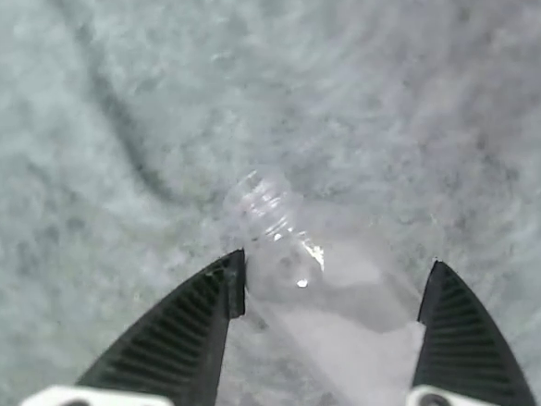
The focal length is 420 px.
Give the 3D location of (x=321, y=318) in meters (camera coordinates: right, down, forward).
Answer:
(0.017, 0.039, 0.139)

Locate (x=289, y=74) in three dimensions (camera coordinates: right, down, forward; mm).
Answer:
(6, -39, 126)

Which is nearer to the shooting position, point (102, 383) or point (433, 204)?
point (102, 383)

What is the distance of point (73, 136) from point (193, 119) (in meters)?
0.036

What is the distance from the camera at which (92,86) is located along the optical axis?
123mm

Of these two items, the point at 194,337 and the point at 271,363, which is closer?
the point at 194,337

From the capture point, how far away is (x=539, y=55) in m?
0.129

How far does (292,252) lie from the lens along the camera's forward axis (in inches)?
5.24

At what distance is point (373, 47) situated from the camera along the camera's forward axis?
0.125m

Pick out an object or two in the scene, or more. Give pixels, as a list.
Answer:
- clear bottle [302, 272]

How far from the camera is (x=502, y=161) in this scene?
13.9cm

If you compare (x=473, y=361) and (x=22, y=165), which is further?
(x=22, y=165)

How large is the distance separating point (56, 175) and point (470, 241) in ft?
0.458

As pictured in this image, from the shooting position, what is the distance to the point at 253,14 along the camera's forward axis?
12.0 centimetres

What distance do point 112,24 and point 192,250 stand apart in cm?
7.2

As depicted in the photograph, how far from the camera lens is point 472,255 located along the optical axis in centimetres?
15.0

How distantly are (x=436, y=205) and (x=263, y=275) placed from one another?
6.4 centimetres

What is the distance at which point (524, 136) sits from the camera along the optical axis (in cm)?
13.7
